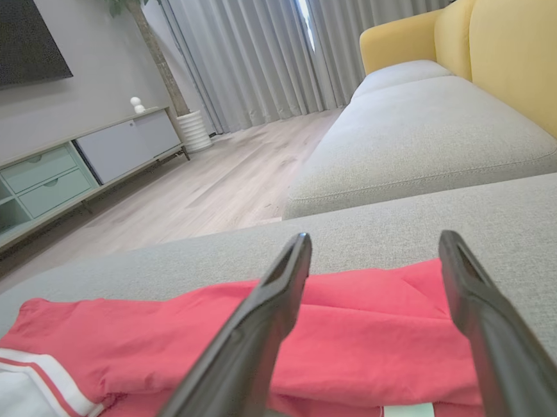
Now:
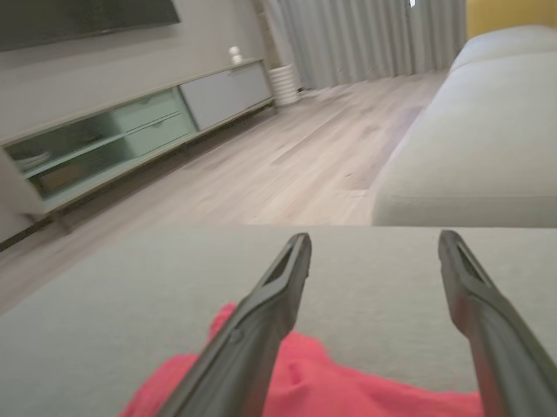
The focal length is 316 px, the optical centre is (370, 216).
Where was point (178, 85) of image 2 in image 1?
[74, 140]
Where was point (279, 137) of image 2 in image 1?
[193, 181]
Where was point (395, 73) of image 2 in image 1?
[306, 111]
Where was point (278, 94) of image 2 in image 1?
[188, 140]
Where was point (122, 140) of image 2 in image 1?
[11, 203]
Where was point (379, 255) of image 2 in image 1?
[274, 234]
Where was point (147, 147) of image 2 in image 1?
[42, 207]
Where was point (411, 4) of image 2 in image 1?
[313, 49]
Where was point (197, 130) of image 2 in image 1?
[100, 184]
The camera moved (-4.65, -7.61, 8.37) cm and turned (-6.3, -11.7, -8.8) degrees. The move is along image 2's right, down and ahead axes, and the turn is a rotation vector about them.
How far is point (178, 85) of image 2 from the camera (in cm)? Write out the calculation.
Same point in image 1: (74, 140)
Lens distortion: too large to triangulate
Estimated depth ≈ 204.0 cm
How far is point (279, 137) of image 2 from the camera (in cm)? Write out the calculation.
Same point in image 1: (193, 181)
Lens distortion: small
Corrected for the turn = (193, 181) rotated by (6.3, 11.7, 8.8) degrees = (276, 129)
Shift in y = 129 - 137 = -8 px, too small to triangulate
Estimated depth ≈ 228.1 cm
